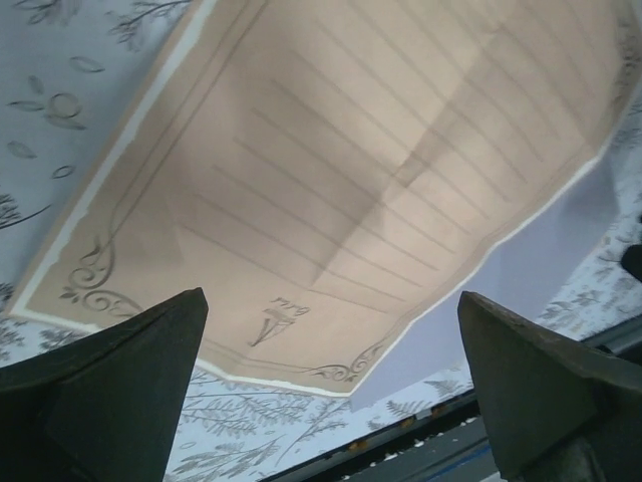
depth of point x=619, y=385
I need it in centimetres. 6.7 cm.
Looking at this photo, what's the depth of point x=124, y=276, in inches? 6.7 in.
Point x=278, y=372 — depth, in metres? 0.231 m.
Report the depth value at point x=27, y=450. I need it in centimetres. 6.6 cm.
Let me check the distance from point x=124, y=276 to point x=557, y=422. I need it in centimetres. 15.2 cm.
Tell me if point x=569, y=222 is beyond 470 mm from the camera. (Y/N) N.
